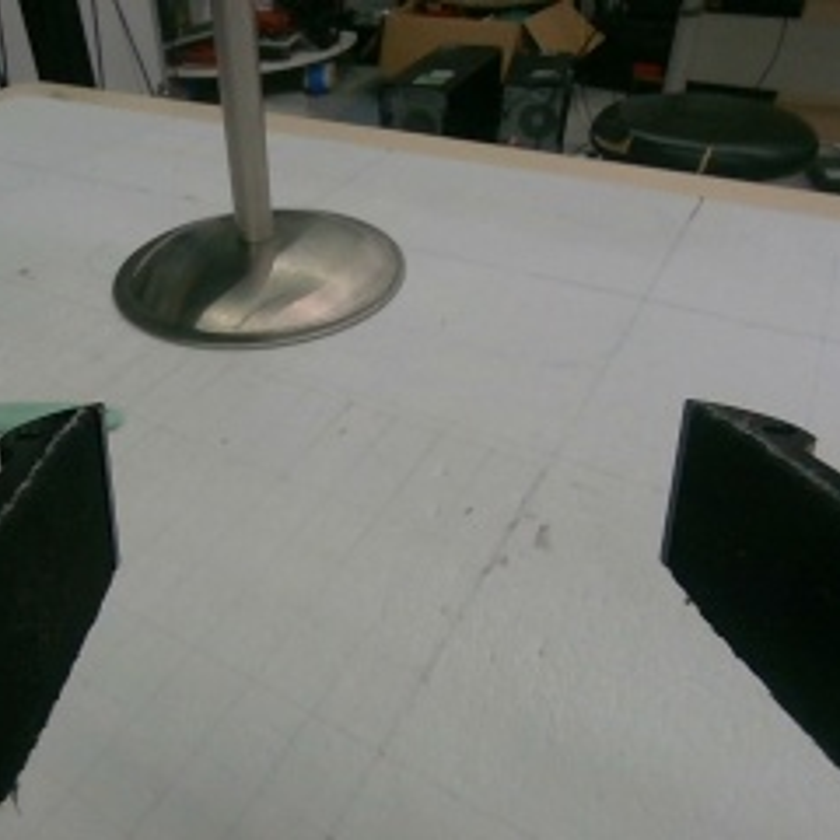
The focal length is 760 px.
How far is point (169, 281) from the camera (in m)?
0.374
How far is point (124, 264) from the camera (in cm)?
40.5
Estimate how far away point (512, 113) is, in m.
1.696
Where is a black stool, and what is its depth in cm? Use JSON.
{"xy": [691, 131], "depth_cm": 108.2}
